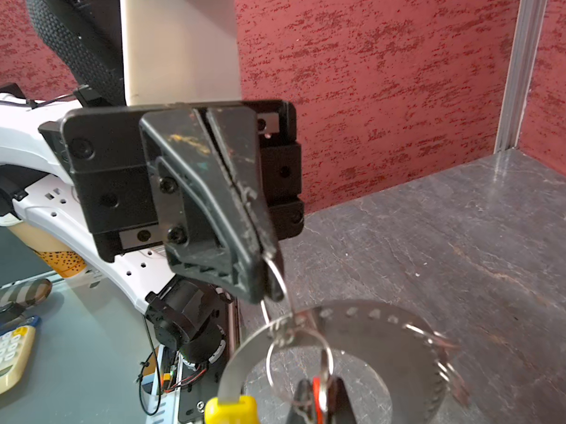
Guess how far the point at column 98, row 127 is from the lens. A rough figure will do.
12 cm
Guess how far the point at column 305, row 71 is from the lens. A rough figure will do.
62 cm
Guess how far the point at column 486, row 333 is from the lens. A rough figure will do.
41 cm
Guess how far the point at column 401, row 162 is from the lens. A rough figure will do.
76 cm
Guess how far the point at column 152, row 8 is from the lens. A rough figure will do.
12 cm
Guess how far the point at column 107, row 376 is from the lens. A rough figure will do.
52 cm
